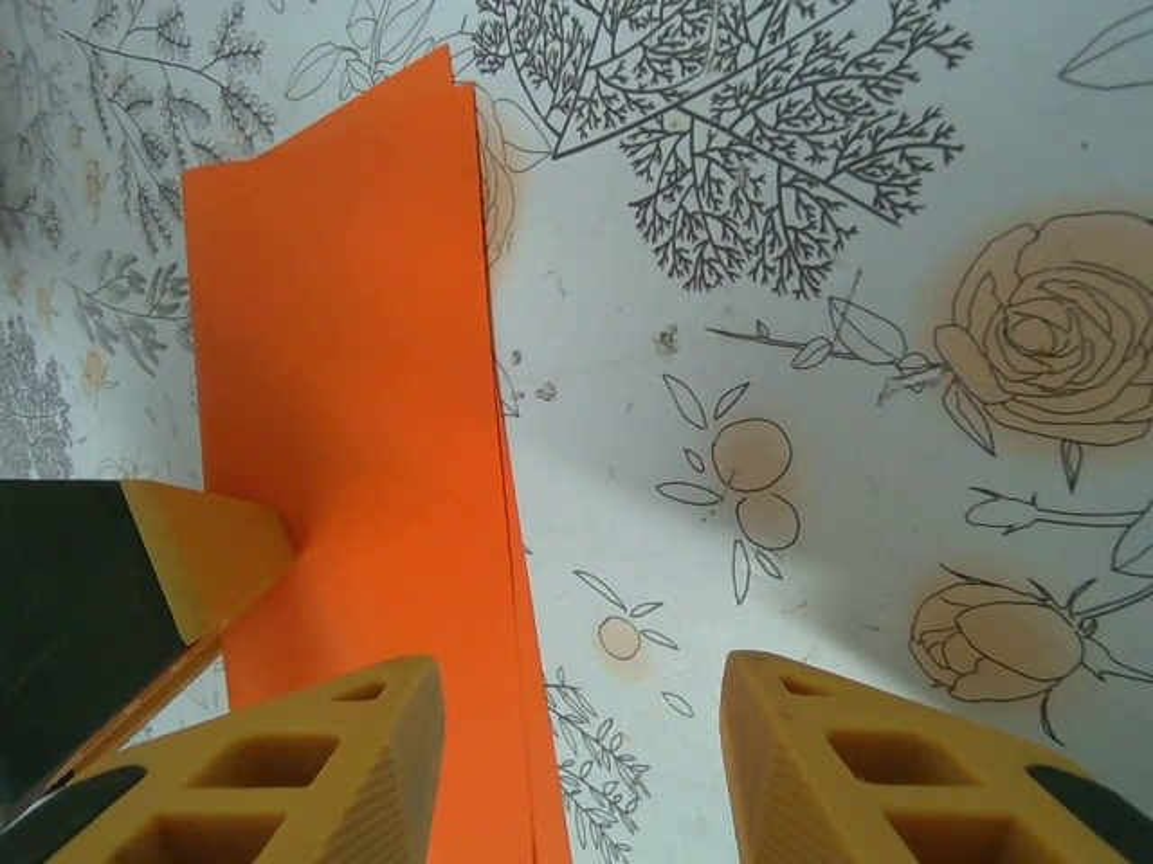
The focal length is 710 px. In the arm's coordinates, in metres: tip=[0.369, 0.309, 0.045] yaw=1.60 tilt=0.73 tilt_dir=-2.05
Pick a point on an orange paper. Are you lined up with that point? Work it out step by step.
Orange paper: at (350, 400)
Going straight down, the gripper lands at: (690, 620)
Offset right in the picture ≈ -0.081 m
Offset up in the picture ≈ 0.032 m
Picture right, in the arm's axes = (cos(yaw), sin(yaw)) = (cos(1.60), sin(1.60)) = (-0.029, 1.000)
Picture up, in the arm's axes = (-sin(yaw), cos(yaw)) = (-1.000, -0.029)
Move = offset right × picture right + offset up × picture up = -0.081 × (-0.029, 1.000) + 0.032 × (-1.000, -0.029) = (-0.030, -0.082) m
Target = tip + move = (0.369, 0.309) + (-0.030, -0.082) = (0.339, 0.227) m
Length of the move = √((-0.030)² + (-0.082)²) = 0.087 m
Lined up (within 0.02 m)? 0.087 ≥ 0.02, so no
